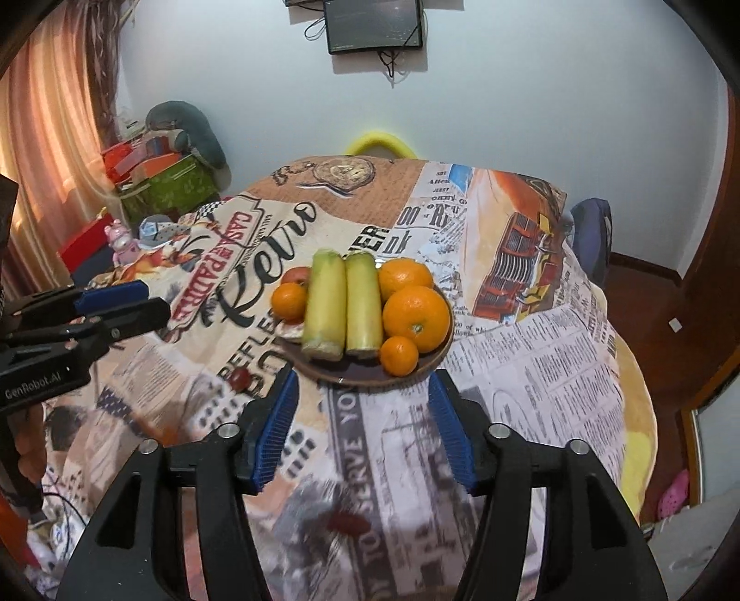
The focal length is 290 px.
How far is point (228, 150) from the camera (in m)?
1.321
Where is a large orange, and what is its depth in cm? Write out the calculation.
Pixel: (415, 314)
Endpoints: (388, 300), (447, 332)
Size in pixels = √((447 - 388)² + (332 - 300)²) = 67 px
Physical size ≈ 6.2 cm
Depth = focal length × physical size / size in pixels = 290 × 6.2 / 67 = 26.8 cm
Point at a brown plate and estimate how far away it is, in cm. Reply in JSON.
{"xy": [348, 372], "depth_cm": 24.9}
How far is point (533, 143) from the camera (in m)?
0.965
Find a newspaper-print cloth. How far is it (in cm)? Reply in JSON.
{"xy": [360, 451], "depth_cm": 21.2}
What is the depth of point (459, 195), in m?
0.468
